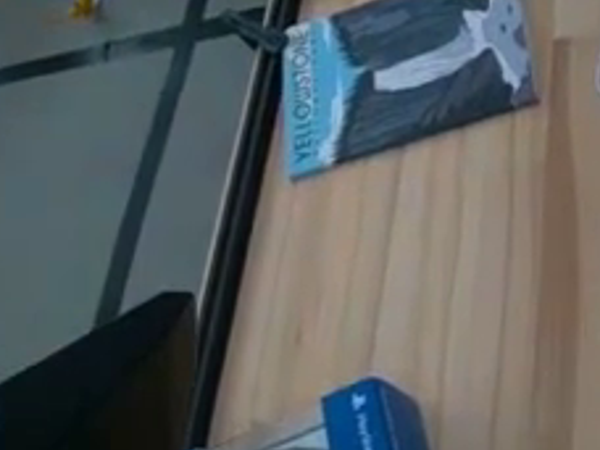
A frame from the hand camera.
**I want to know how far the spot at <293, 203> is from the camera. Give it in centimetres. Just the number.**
70.7

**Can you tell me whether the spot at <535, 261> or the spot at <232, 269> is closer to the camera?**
spot at <535, 261>

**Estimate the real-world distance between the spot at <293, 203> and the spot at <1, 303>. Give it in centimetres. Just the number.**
173.2

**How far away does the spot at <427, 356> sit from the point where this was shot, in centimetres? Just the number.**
58.5

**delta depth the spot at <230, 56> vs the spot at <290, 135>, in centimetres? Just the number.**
146.6

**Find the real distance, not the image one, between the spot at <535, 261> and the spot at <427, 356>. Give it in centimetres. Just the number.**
9.8

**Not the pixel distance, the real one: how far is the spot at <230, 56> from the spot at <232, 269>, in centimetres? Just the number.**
157.6

